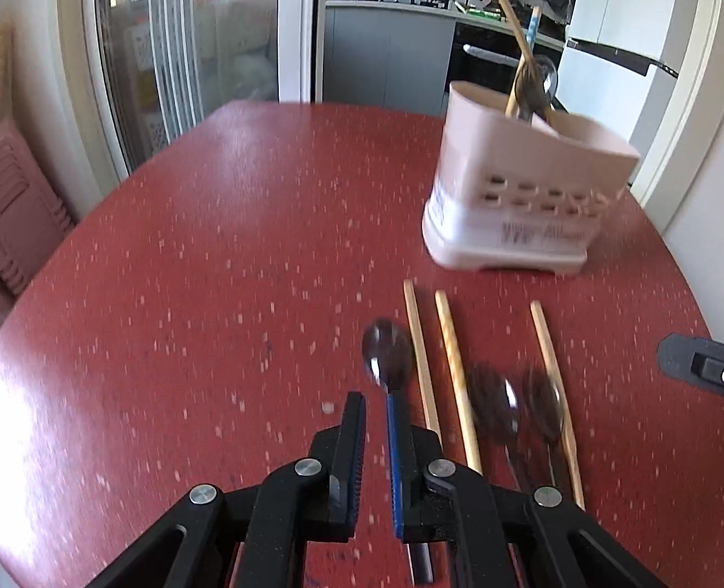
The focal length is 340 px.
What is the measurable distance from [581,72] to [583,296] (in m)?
0.98

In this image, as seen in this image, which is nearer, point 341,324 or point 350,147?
point 341,324

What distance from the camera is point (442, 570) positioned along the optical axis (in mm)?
123

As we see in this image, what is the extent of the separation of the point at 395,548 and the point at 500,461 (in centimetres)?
7.5

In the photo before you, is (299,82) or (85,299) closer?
(85,299)

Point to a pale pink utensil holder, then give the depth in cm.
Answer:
(518, 197), 21.1 cm

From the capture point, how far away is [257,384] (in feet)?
0.62

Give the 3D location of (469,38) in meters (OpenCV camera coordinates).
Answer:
(0.540, -1.358, 1.352)

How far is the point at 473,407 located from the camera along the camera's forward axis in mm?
178

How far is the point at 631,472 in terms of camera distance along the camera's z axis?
14.9 cm

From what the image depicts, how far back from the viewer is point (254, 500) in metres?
0.07

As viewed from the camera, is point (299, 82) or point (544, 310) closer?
point (544, 310)

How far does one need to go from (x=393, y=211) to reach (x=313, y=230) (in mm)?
78

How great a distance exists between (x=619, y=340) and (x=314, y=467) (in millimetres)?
268

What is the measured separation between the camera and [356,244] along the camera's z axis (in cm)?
27.7

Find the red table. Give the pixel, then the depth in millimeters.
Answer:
[209, 268], 252 millimeters

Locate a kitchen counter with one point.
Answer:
[403, 7]

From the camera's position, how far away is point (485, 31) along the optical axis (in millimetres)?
1292

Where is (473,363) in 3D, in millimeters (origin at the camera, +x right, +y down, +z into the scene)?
(71, 44, 206)

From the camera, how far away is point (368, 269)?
0.26 meters
